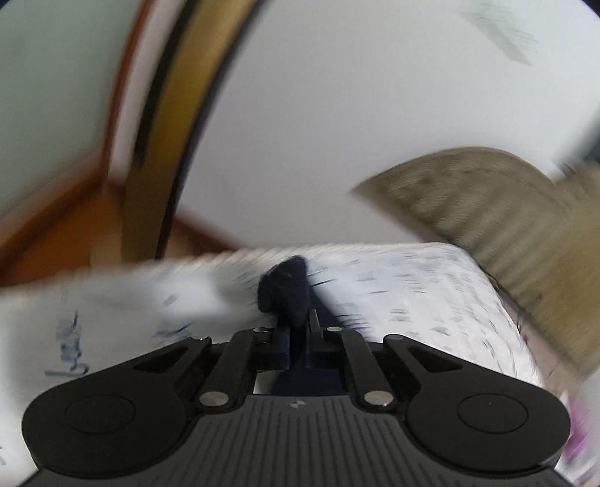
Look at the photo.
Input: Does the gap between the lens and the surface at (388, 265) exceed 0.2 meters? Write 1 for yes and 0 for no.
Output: 1
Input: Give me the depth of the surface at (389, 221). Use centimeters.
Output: I'd say 66.2 centimeters.
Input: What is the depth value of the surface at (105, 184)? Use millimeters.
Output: It's about 825 millimeters away.
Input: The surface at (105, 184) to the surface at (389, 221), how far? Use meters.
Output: They're about 0.949 meters apart.
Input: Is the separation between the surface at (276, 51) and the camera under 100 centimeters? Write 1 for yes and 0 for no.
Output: 1
